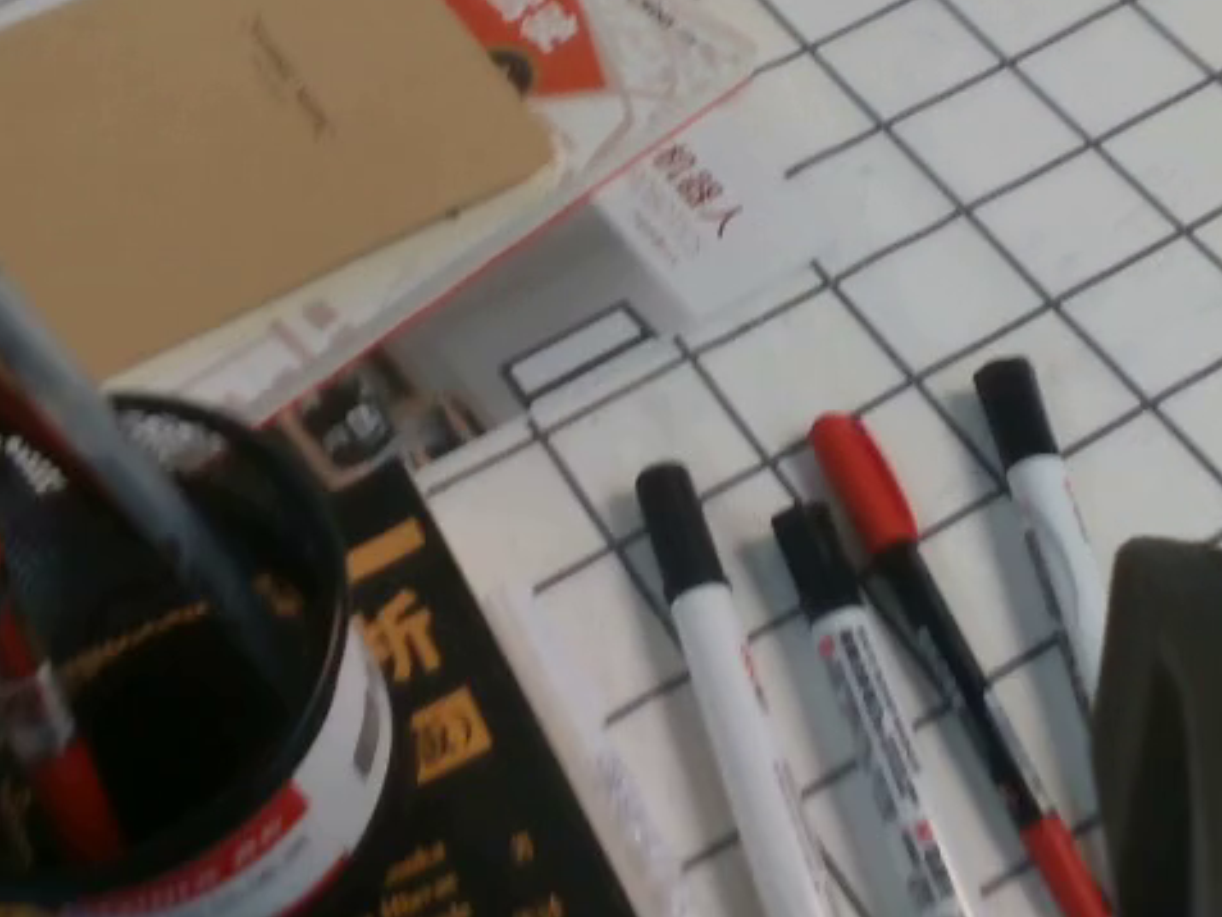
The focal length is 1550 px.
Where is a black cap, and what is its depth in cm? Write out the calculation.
Position in the image: (1005, 385)
Endpoints: (998, 359), (1029, 457)
Size in pixels = √((1029 − 998)² + (457 − 359)²) = 103 px
True size ≈ 2.8 cm
Distance = focal length × true size ÷ size in pixels = 1550 × 2.8 ÷ 103 = 42.1 cm
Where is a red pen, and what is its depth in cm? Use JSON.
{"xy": [851, 462], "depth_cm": 40.2}
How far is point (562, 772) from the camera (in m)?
0.338
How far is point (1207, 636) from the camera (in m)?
0.095
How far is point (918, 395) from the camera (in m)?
0.424
